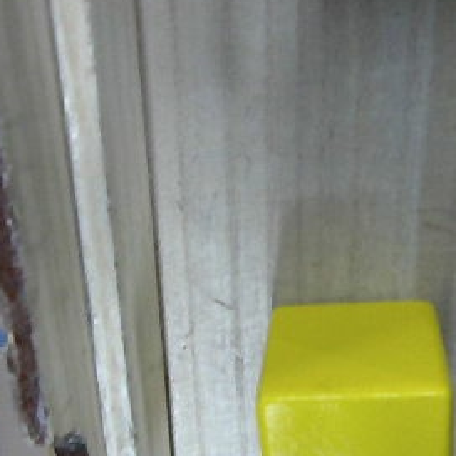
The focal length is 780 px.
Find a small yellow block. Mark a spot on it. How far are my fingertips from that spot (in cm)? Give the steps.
Where the fingertips would meet: pixel (365, 431), depth ~ 15.9 cm
Small yellow block: pixel (356, 386), depth ~ 19.0 cm
Forward = object depth - fingertip depth = 19.0 - 15.9 = 3.1 cm
Right of the fingertips ~ 0.0 cm
Down from the fingertips ~ -0.3 cm
Straight-line distance = sqrt(forward**2 + right**2 + down**2) = sqrt(3.1**2 + 0.0**2 + (-0.3)**2) = 3.1 cm
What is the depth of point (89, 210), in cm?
18.4
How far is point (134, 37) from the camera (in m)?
0.202
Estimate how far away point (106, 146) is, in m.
0.182
